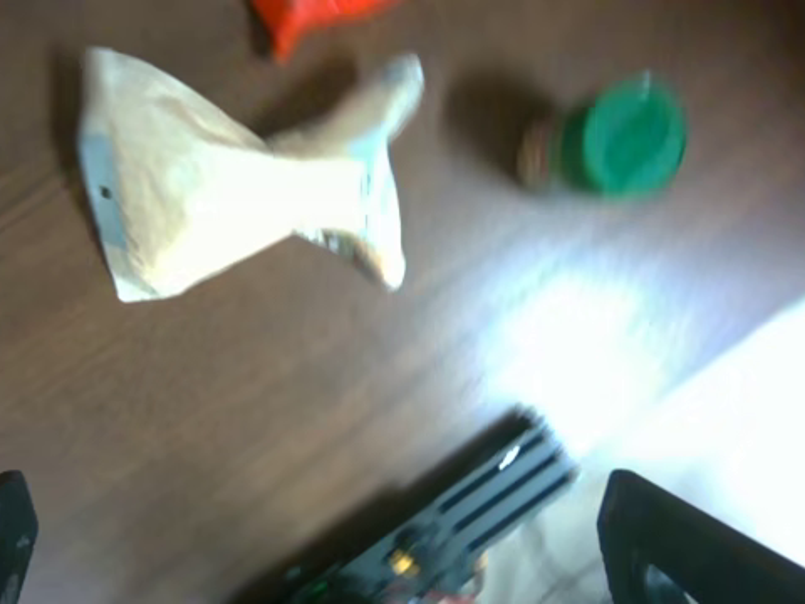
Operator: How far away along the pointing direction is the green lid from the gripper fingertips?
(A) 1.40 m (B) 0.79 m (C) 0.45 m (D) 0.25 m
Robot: D
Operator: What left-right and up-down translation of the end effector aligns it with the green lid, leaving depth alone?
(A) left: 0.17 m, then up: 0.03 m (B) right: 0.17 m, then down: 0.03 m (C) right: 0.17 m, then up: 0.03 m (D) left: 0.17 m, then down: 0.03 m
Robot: C
